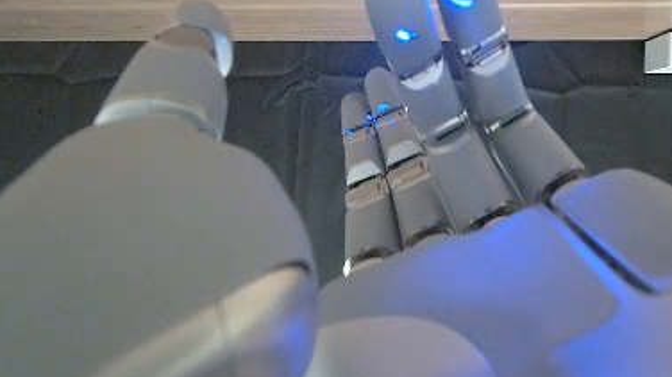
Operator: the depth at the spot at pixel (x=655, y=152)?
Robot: ~494 millimeters
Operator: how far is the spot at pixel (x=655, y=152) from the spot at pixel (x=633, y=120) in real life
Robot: ~52 millimeters
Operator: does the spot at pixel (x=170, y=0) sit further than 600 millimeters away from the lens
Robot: no
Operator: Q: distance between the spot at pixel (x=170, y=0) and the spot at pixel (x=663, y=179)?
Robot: ~665 millimeters
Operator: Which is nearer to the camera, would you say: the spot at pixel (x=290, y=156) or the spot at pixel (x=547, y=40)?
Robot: the spot at pixel (x=547, y=40)
